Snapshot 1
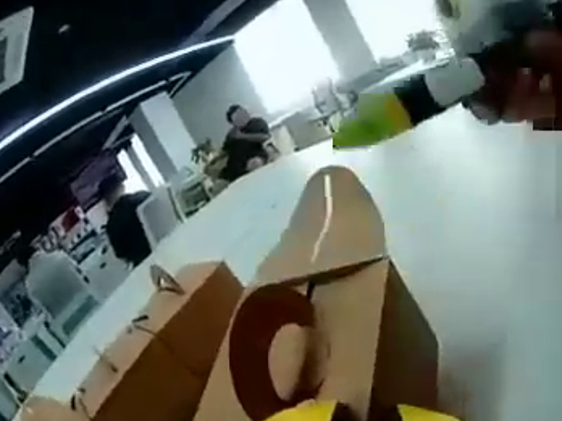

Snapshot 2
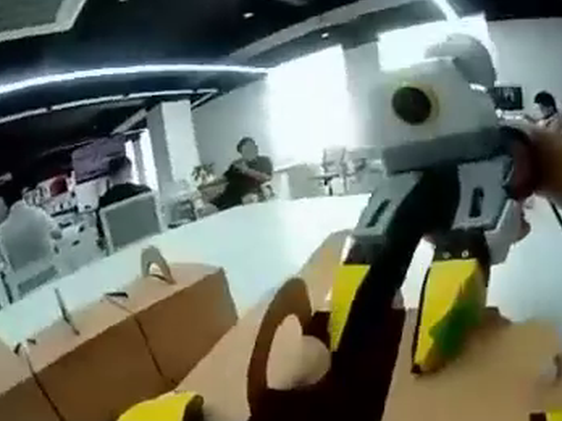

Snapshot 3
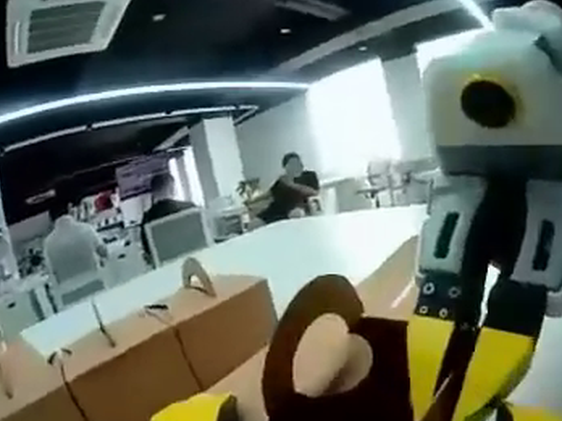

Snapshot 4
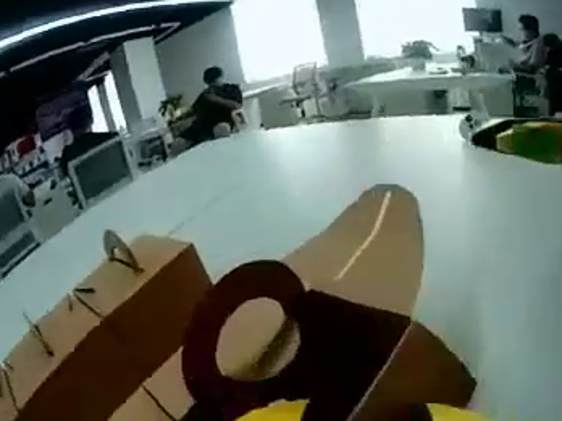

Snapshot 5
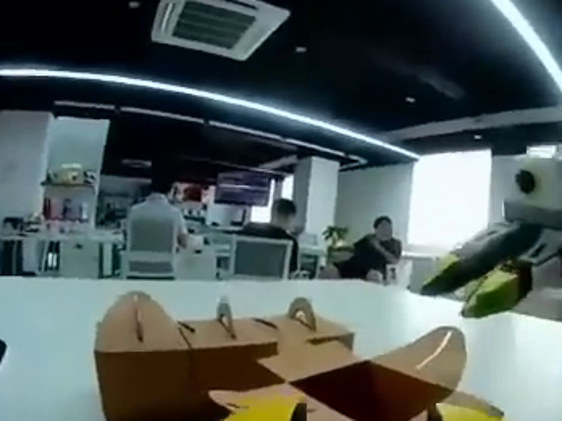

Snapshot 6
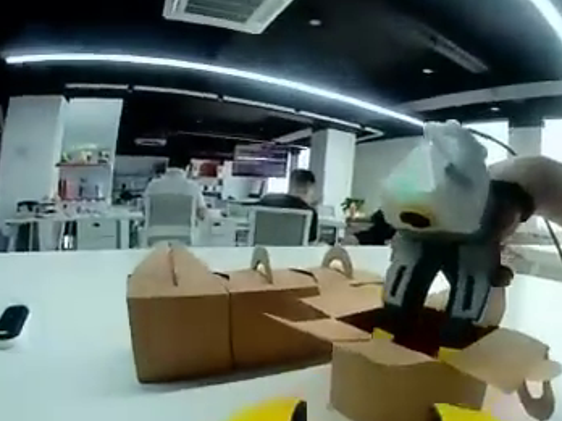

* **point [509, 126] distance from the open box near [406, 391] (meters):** 5.03
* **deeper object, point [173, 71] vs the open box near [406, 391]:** point [173, 71]
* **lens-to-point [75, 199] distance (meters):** 3.35
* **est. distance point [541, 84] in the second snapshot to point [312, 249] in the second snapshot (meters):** 4.13
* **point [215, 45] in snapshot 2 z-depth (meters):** 4.19
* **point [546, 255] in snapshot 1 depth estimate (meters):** 0.20
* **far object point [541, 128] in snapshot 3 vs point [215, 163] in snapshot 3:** point [215, 163] in snapshot 3
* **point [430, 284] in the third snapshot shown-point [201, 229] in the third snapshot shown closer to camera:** point [430, 284] in the third snapshot shown
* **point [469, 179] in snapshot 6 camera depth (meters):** 0.20
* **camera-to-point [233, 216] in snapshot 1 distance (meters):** 0.84
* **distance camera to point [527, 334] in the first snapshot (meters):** 0.16
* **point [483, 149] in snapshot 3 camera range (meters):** 0.13
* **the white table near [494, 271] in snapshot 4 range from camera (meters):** 0.25
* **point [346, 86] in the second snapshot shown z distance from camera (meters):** 4.52
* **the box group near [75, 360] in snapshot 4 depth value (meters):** 0.18
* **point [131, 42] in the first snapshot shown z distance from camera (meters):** 3.46
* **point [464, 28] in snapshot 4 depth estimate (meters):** 3.12
